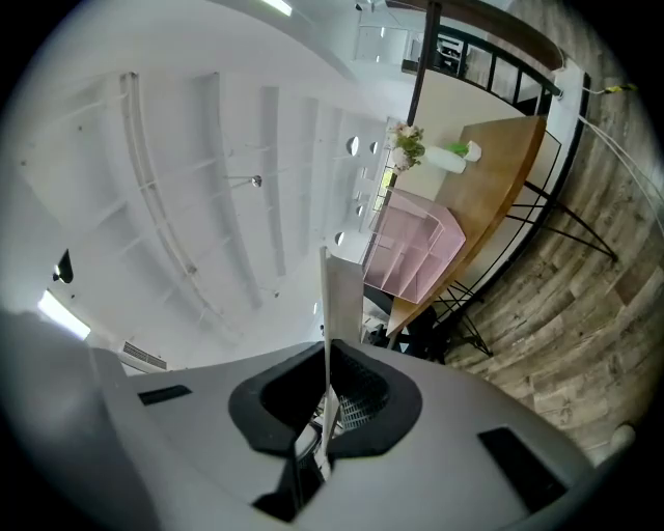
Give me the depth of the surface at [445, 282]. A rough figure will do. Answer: 0.43 m.
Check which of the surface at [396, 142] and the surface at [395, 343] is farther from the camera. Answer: The surface at [395, 343].
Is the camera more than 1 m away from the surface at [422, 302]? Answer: Nope.
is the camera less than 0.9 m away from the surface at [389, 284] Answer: Yep.
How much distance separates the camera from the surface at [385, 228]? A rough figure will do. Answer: 0.52 m.
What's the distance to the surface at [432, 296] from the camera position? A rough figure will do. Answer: 0.48 m.
